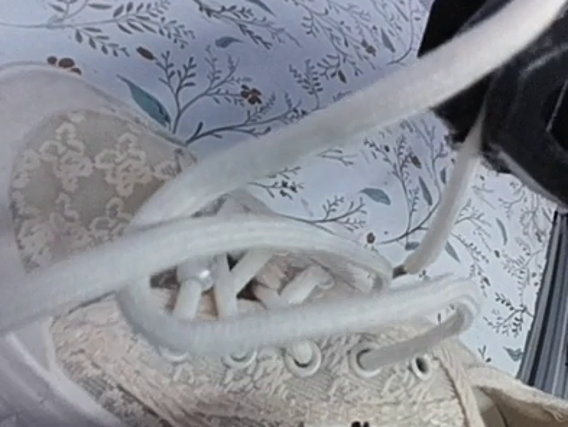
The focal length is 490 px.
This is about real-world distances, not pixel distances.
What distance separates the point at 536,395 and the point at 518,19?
0.441 feet

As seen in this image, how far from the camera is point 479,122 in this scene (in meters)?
0.079

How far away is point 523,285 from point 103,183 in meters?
0.349

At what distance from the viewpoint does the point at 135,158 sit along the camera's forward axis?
13.2 cm

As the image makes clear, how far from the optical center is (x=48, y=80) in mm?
118

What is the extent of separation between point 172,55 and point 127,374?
0.579 feet

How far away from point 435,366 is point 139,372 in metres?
0.075

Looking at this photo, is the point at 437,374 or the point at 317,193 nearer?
the point at 437,374

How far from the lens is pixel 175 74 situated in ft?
0.747

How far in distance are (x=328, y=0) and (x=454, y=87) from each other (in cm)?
36.4

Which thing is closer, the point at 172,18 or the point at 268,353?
the point at 268,353

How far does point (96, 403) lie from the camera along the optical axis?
0.095 metres

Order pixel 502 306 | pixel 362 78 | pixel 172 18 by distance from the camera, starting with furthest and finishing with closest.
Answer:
pixel 362 78 → pixel 502 306 → pixel 172 18

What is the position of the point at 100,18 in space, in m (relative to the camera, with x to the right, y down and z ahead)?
(-0.089, -0.093, 0.213)

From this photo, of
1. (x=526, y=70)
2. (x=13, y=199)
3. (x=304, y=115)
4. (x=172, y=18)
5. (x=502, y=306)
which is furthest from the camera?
(x=502, y=306)

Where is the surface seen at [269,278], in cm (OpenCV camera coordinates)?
(-0.4, 1.7, 12.8)

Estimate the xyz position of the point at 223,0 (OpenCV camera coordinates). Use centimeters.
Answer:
(-3.9, -13.3, 28.9)

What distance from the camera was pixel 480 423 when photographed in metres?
0.122

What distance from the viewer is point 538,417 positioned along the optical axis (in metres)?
0.158

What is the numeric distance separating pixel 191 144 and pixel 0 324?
0.450 feet

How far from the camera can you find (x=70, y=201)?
0.118 m

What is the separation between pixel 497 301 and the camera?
325mm

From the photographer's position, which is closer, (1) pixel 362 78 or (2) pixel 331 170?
(2) pixel 331 170
